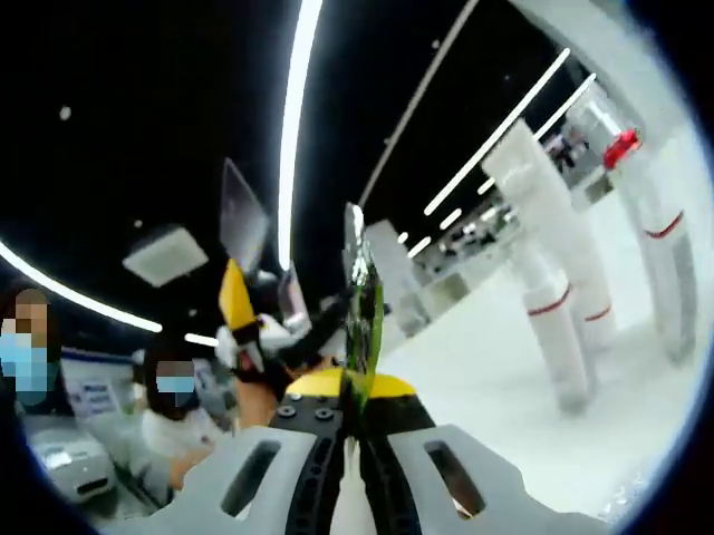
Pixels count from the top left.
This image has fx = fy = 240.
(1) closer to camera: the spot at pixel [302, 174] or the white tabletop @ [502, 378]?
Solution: The white tabletop @ [502, 378].
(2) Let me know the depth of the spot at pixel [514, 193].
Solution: 14.9 cm.
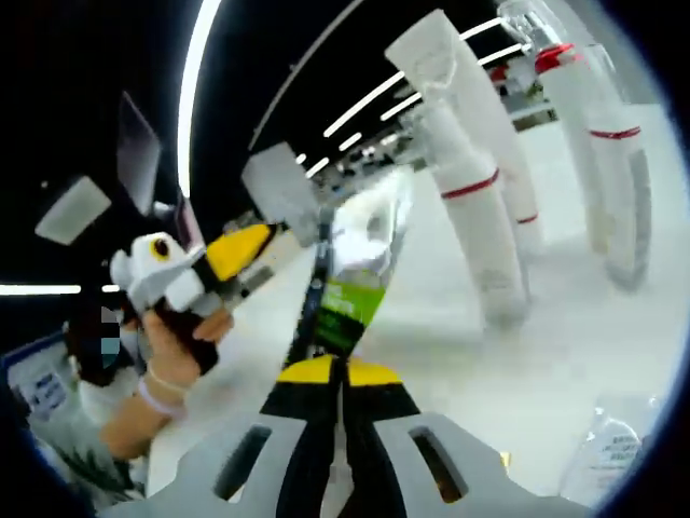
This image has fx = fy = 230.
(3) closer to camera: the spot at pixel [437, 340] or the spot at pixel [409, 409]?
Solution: The spot at pixel [409, 409].
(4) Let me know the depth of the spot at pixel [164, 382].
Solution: 16.3 cm.
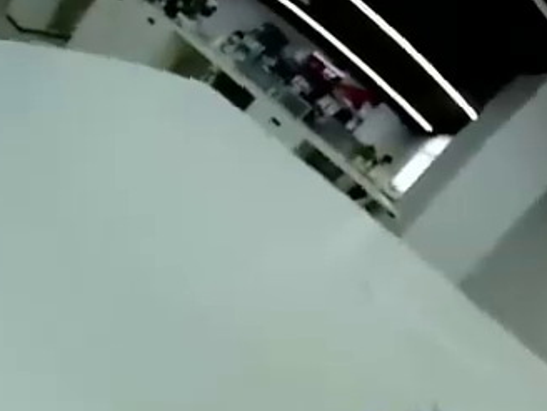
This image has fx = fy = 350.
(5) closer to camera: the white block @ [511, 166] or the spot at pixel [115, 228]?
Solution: The spot at pixel [115, 228].
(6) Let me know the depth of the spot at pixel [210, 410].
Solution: 10.7 cm.
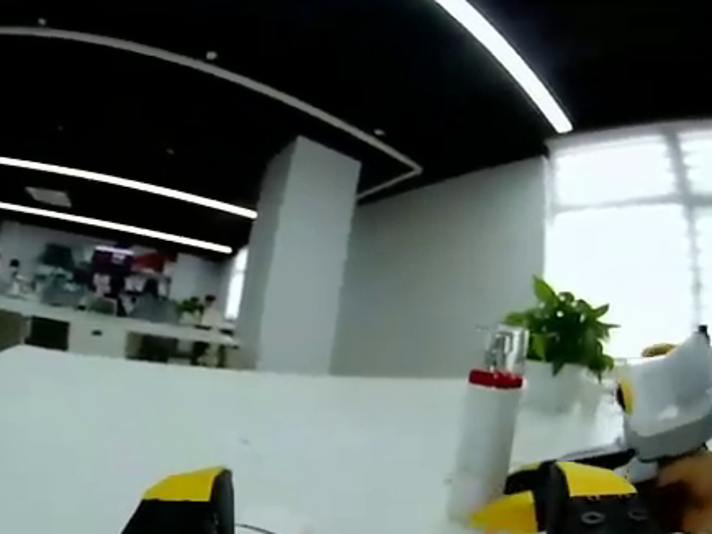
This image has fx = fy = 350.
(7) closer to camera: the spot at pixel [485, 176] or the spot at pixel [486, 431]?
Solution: The spot at pixel [486, 431].
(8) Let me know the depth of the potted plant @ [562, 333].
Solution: 81.3 cm.
